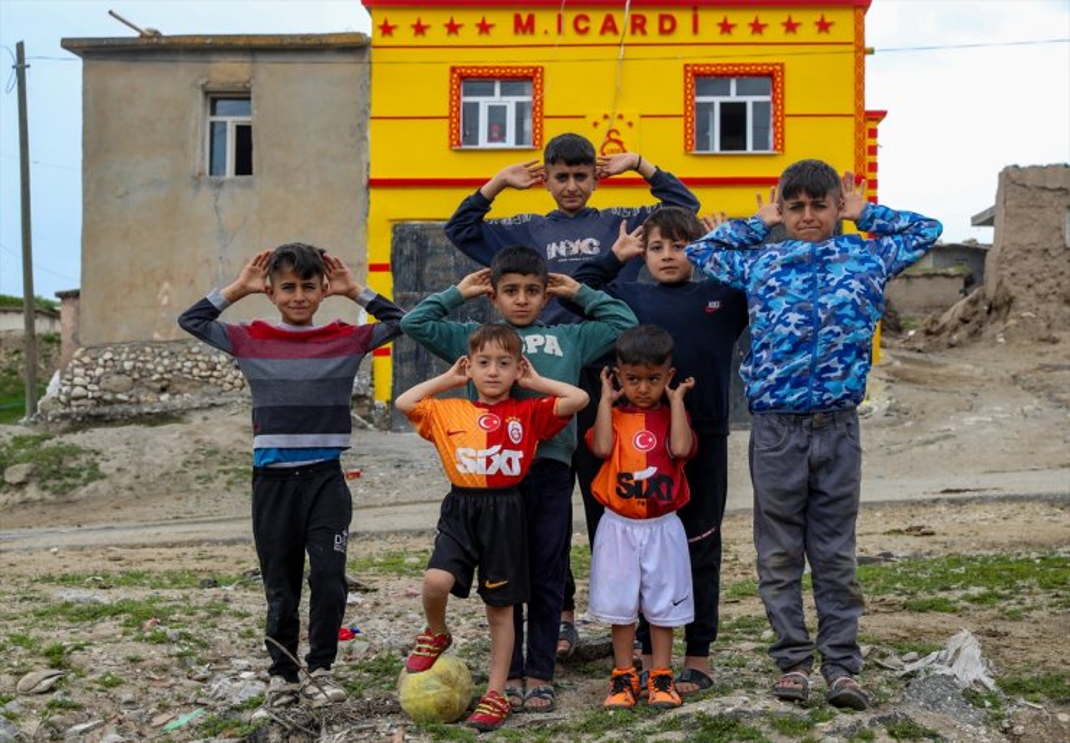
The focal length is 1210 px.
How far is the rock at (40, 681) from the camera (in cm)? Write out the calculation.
Edges: (16, 683), (61, 677)
True span ≈ 17.9 cm
Apparent span = sqrt((61 - 16)^2 + (683 - 677)^2) = 45 px
Distance from the camera = focal length * true span / apparent span = 1210 * 17.9 / 45 = 481.3 cm
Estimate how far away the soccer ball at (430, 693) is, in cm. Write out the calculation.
Edges: (397, 687), (473, 687)
True span ≈ 27.2 cm
Apparent span = 473 - 397 = 76 px
Distance from the camera = focal length * true span / apparent span = 1210 * 27.2 / 76 = 433.1 cm
